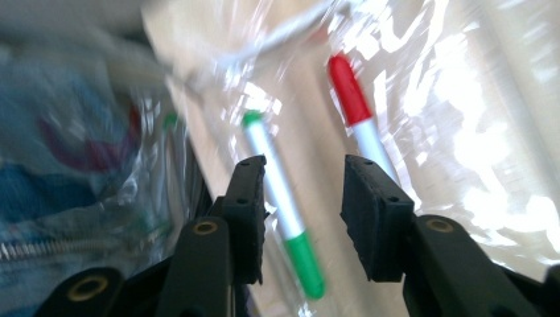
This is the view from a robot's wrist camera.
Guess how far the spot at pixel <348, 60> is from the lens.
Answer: 198 mm
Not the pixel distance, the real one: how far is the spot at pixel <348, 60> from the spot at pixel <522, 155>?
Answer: 132 mm
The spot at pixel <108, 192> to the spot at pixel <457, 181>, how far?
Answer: 256 mm
